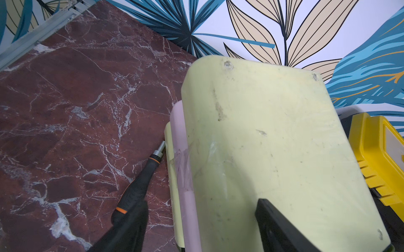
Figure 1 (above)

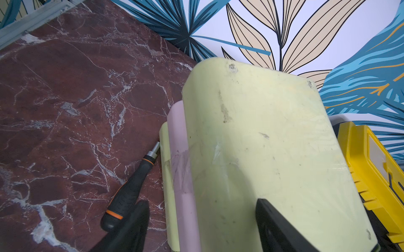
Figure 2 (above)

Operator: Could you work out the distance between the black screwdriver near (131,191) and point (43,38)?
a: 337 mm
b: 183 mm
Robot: a
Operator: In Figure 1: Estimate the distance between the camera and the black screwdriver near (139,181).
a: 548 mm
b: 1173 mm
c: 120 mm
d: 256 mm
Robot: d
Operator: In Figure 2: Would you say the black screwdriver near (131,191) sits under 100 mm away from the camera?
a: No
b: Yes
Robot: a
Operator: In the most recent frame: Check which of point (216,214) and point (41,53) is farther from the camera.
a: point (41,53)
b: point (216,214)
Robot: a
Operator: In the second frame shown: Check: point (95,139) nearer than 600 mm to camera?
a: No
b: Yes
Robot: b
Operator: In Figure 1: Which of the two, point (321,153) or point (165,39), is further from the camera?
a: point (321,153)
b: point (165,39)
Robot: b
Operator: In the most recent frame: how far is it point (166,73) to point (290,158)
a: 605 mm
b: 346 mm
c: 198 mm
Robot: b
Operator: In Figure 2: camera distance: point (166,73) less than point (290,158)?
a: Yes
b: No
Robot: b
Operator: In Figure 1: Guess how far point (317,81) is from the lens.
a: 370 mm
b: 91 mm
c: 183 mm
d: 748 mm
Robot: c
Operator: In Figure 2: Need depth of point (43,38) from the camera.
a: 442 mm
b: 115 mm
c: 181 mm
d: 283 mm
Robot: d
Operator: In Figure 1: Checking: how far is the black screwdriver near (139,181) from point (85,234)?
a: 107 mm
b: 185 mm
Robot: a
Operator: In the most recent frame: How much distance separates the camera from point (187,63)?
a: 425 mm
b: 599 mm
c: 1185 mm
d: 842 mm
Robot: a
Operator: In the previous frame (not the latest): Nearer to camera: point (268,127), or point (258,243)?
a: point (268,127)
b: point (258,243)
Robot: b
